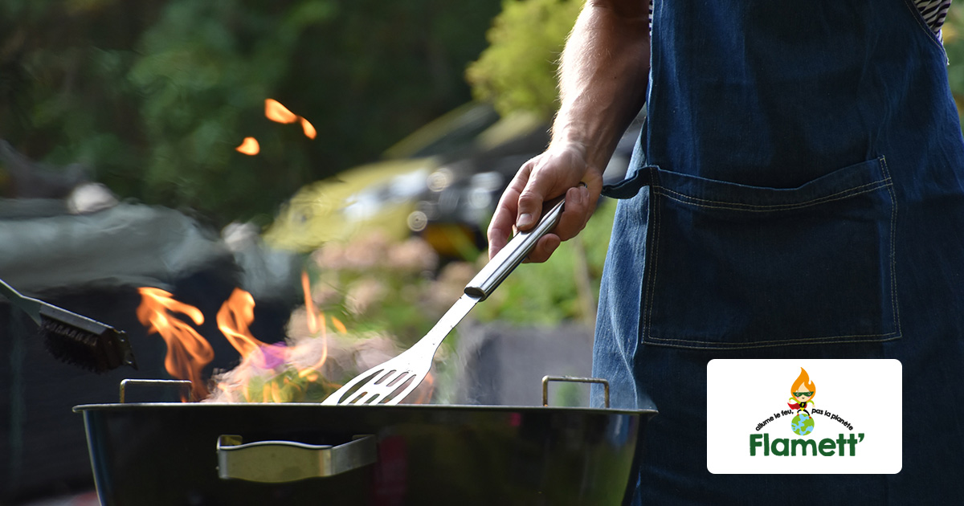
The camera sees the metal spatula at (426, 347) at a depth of 4.4ft.
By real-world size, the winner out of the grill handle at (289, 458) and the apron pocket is the apron pocket.
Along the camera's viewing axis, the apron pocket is 4.8ft out.
